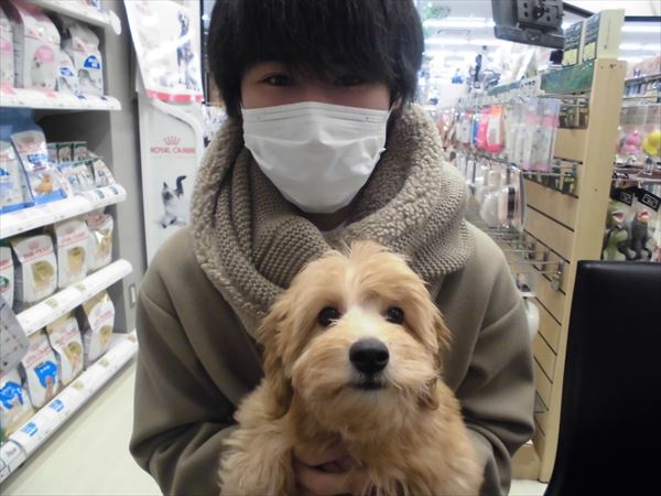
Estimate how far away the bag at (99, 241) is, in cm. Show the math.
Opposite edges: (99, 211), (102, 267)
Physical size ≈ 25.8 cm
Size in pixels = √((102 - 99)² + (267 - 211)²) = 56 px
Focal length ≈ 500 px
Distance = focal length × physical size / size in pixels = 500 × 25.8 / 56 = 230.4 cm
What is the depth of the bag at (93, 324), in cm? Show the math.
Opposite edges: (106, 291), (86, 366)
Physical size ≈ 36.6 cm
Size in pixels = √((106 - 86)² + (366 - 291)²) = 78 px
Distance = focal length × physical size / size in pixels = 500 × 36.6 / 78 = 234.6 cm
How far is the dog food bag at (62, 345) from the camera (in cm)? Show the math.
Opposite edges: (59, 318), (76, 377)
Physical size ≈ 26.0 cm
Size in pixels = √((76 - 59)² + (377 - 318)²) = 61 px
Distance = focal length × physical size / size in pixels = 500 × 26.0 / 61 = 213.1 cm
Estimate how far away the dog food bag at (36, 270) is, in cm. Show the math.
Opposite edges: (27, 235), (35, 303)
Physical size ≈ 25.9 cm
Size in pixels = √((35 - 27)² + (303 - 235)²) = 68 px
Distance = focal length × physical size / size in pixels = 500 × 25.9 / 68 = 190.4 cm
